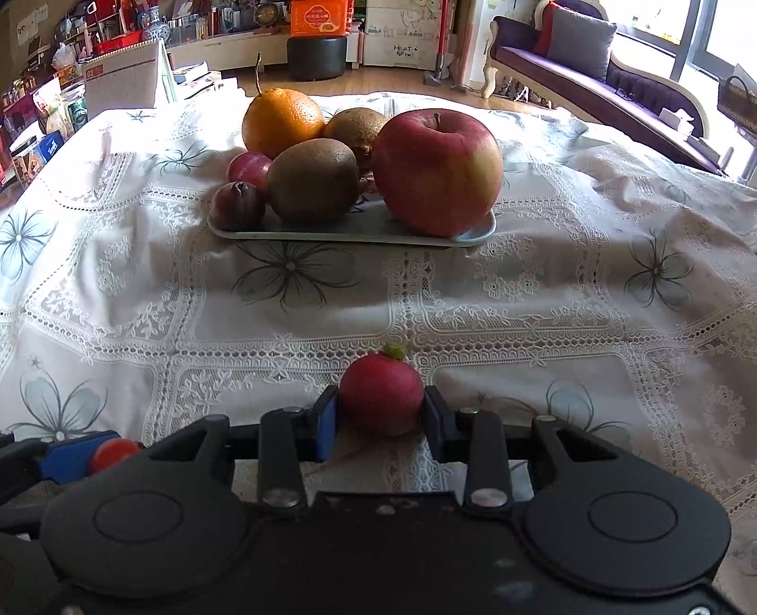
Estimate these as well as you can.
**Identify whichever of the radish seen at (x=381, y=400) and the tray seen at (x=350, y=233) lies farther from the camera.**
The tray is deeper.

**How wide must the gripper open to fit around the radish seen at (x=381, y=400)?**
I'd put it at 3.1 centimeters.

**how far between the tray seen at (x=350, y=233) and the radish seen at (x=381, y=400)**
Looks like 11.3 centimeters.

